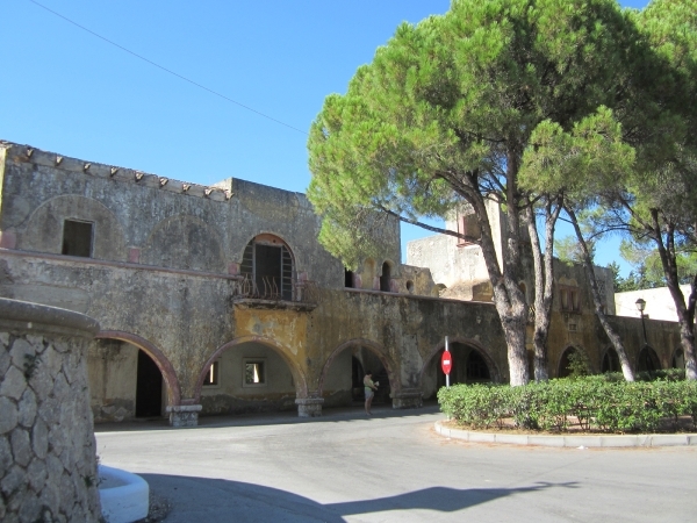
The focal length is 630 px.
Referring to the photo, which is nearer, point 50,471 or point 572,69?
point 50,471

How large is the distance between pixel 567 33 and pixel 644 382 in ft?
23.6

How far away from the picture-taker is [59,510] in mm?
4402

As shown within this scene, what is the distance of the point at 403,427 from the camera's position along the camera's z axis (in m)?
16.1

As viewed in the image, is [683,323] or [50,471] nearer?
[50,471]

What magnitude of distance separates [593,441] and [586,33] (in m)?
8.05

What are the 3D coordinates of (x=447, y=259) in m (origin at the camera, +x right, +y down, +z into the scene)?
(4.76, -0.08, 30.03)

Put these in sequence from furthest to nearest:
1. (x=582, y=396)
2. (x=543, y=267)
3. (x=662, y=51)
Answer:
(x=543, y=267) → (x=662, y=51) → (x=582, y=396)

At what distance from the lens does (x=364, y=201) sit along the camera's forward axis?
1427 cm

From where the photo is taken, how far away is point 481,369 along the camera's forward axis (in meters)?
28.3

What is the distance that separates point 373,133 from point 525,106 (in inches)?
139

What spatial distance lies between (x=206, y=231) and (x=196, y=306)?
2275mm

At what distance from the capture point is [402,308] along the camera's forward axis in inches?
901

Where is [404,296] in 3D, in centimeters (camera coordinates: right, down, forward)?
(207, 130, 2305)

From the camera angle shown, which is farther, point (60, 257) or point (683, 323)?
point (683, 323)

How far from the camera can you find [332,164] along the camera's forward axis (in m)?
14.5

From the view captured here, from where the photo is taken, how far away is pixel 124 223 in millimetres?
17094

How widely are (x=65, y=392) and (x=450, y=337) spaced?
20630mm

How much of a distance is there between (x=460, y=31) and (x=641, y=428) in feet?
28.5

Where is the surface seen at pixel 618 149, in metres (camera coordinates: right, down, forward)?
(5.31, -2.20, 12.32)

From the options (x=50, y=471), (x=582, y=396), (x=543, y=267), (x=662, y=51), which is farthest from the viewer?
(x=543, y=267)

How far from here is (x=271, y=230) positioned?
20.0 meters

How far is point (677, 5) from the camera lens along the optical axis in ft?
56.9
